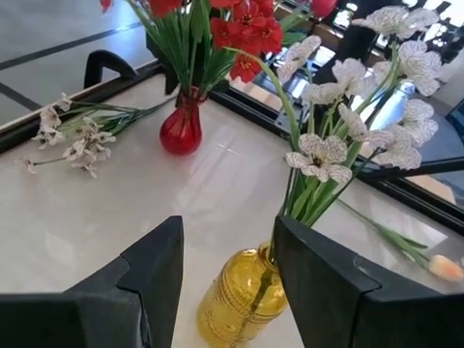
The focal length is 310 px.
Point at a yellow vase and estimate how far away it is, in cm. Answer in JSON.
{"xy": [251, 289], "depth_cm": 26.4}
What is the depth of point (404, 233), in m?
0.569
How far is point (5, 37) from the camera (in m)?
2.266
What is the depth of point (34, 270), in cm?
31.6
